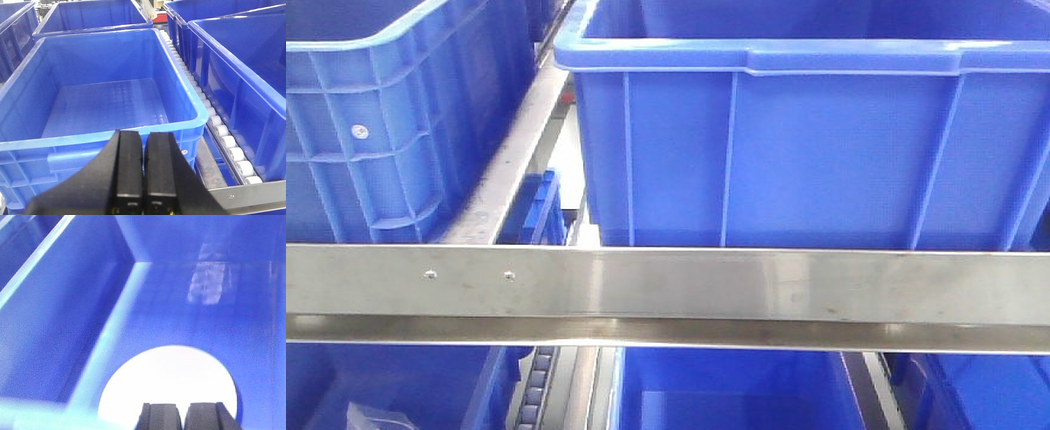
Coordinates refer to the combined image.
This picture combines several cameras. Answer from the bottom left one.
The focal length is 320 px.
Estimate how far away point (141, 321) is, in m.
0.577
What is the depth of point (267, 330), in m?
0.518
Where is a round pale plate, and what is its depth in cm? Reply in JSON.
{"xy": [168, 381], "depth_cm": 45.3}
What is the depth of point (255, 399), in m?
0.435
